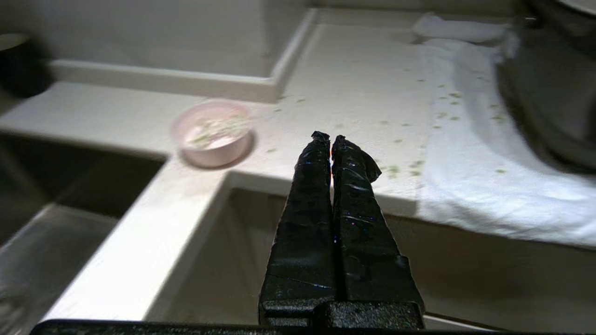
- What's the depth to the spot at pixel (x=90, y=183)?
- 57.6cm
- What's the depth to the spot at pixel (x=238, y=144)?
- 43.0cm
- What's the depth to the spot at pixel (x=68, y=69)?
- 60.5cm
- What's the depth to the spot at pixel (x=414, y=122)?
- 50.8cm
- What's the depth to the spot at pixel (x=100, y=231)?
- 61.9cm
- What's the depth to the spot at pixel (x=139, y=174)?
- 51.8cm
